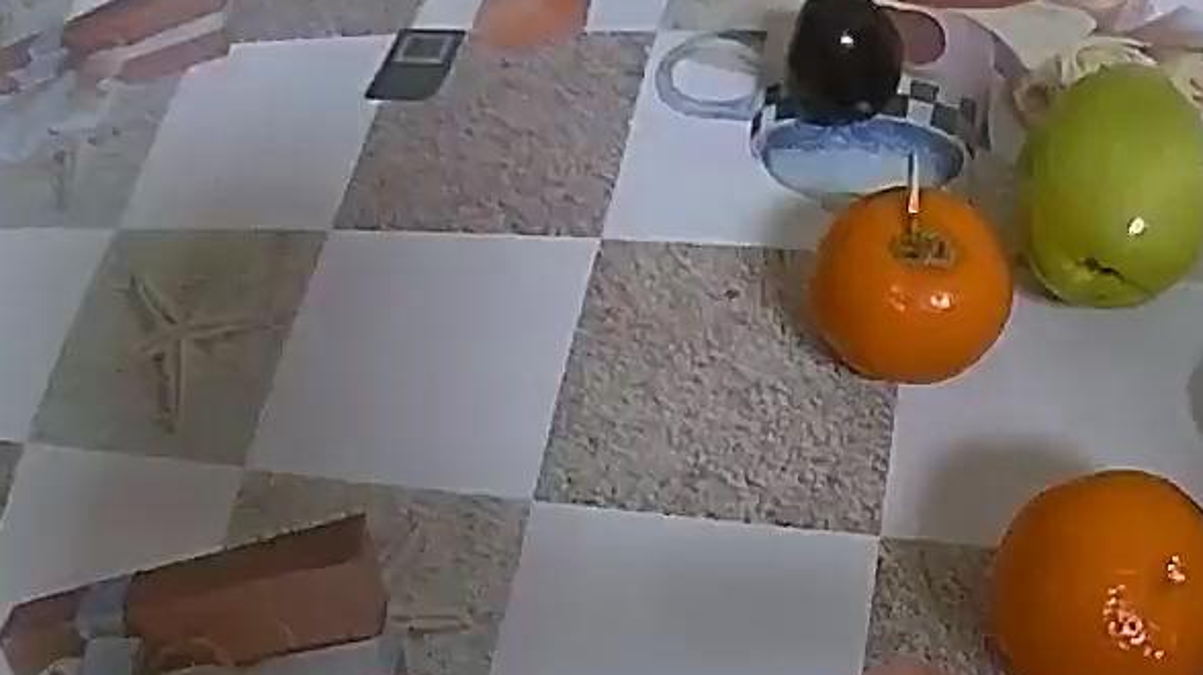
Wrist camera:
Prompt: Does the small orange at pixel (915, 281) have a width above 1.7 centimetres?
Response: yep

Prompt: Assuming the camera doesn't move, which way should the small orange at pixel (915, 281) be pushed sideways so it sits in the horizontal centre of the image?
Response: left

